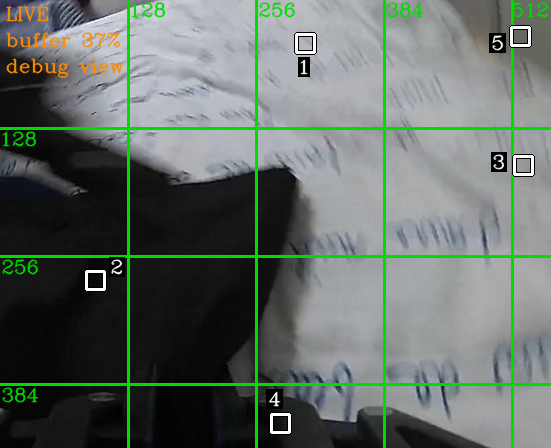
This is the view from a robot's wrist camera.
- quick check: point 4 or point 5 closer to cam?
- Point 4
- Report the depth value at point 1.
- 14.2 inches
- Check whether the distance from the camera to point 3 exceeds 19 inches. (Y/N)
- N
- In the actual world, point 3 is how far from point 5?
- 33.0 inches
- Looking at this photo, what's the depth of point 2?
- 7.1 inches
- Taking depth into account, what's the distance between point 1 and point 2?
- 9.9 inches
